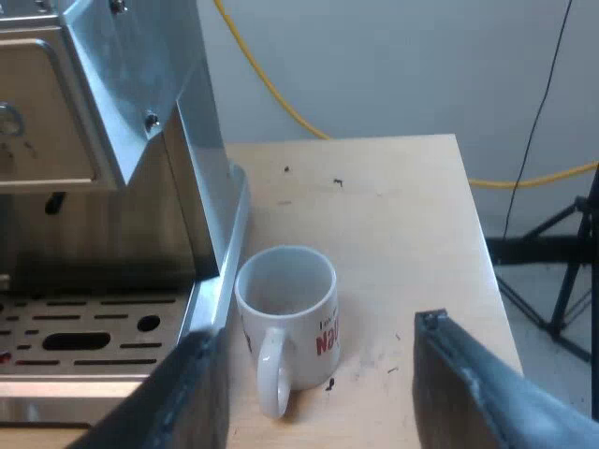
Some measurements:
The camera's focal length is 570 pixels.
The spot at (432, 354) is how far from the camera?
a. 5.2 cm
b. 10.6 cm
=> b
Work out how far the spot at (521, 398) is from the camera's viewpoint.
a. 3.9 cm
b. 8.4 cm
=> b
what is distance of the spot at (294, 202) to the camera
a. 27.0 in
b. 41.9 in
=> a
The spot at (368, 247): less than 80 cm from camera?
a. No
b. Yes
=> b
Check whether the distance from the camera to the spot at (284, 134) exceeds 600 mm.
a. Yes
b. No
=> a
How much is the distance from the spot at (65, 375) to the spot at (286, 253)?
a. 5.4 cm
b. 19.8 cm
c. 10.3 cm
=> b
